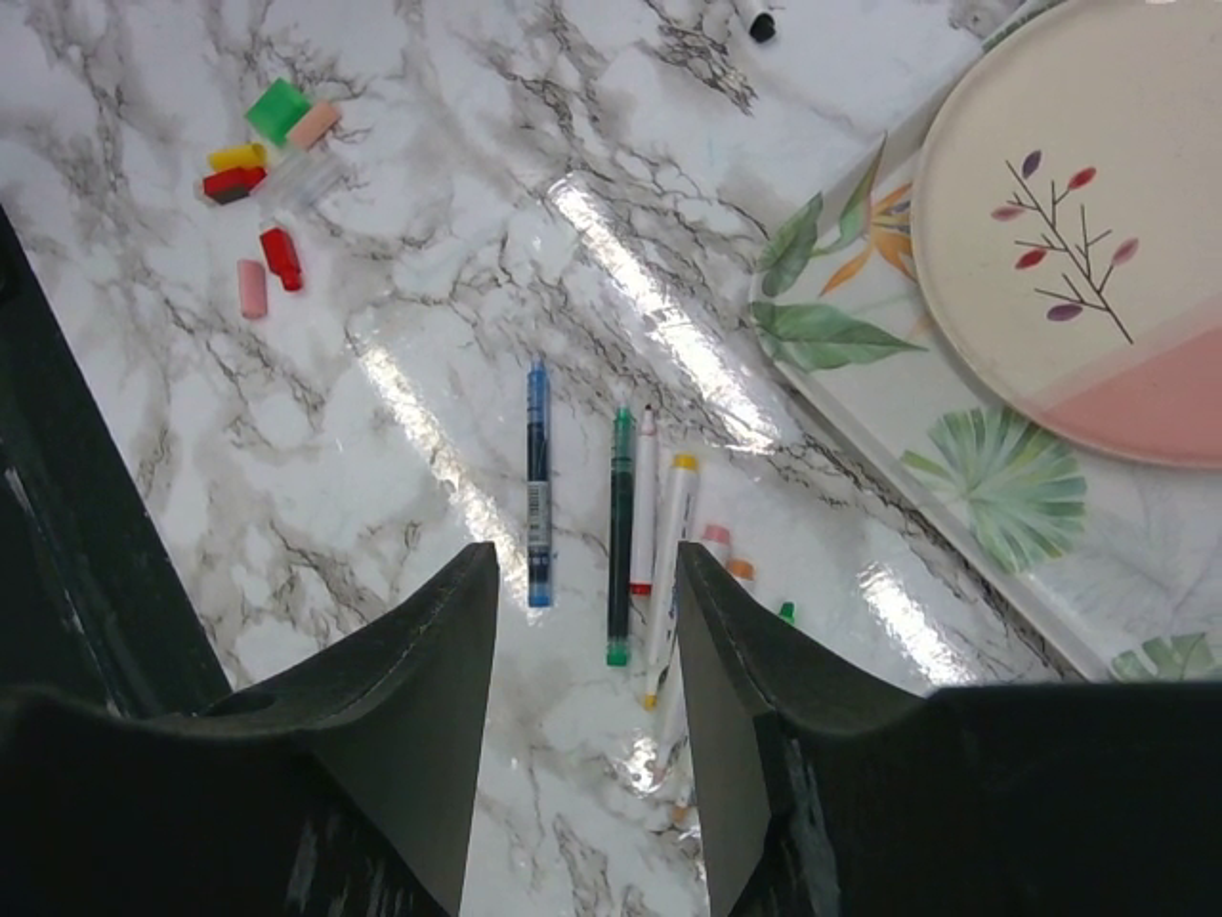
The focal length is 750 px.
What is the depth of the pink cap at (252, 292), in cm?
42.1
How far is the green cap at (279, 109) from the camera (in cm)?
42.3
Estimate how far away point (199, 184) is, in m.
0.427
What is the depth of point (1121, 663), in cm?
28.7
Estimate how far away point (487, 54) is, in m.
0.399
